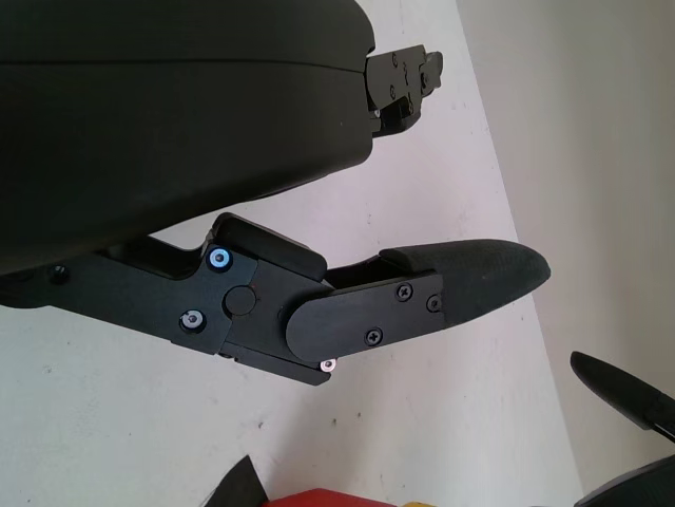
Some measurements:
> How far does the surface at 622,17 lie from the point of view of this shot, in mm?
~502 millimetres
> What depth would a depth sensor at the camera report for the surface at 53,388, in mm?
~134 millimetres
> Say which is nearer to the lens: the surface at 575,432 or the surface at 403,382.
the surface at 403,382
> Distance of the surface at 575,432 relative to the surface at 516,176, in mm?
~447 millimetres
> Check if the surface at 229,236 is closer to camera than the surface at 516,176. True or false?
true
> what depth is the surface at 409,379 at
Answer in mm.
~342 millimetres
